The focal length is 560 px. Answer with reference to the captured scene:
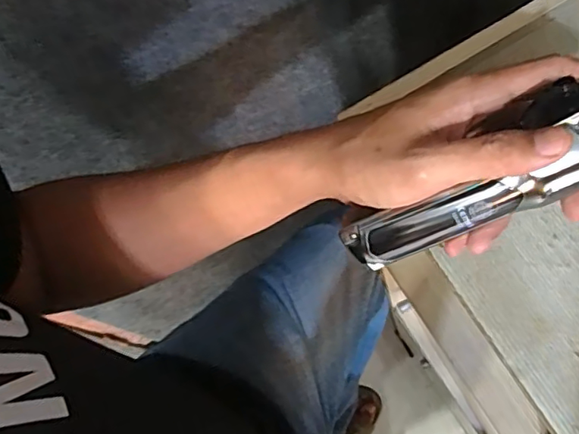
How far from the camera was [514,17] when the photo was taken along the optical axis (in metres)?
0.347

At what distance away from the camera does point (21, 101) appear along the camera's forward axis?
0.544 m

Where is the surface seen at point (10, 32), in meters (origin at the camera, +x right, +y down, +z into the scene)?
(-0.212, -0.144, 0.486)

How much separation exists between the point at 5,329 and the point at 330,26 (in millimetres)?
488

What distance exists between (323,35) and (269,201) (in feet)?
1.232

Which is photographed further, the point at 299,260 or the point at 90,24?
the point at 299,260

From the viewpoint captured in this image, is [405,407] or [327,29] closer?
[327,29]

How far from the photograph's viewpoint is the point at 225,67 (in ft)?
2.070

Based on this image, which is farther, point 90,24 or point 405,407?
point 405,407

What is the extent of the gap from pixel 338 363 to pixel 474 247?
0.407 m

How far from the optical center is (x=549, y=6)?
34.8 cm

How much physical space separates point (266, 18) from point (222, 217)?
31.5cm

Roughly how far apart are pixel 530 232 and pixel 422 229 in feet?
0.228

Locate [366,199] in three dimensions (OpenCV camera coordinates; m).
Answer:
(0.041, -0.009, 0.289)

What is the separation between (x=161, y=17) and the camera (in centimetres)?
54.1

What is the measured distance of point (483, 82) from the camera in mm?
267

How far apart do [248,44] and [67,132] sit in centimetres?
20.2

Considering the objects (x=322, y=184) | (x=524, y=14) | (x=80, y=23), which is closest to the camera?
(x=322, y=184)

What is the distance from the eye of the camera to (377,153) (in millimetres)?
275

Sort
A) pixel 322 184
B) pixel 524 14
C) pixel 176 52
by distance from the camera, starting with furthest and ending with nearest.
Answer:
pixel 176 52
pixel 524 14
pixel 322 184

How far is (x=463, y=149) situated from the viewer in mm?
250

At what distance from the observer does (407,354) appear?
3.821ft

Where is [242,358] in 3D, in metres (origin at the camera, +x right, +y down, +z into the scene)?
(-0.047, 0.153, 0.612)
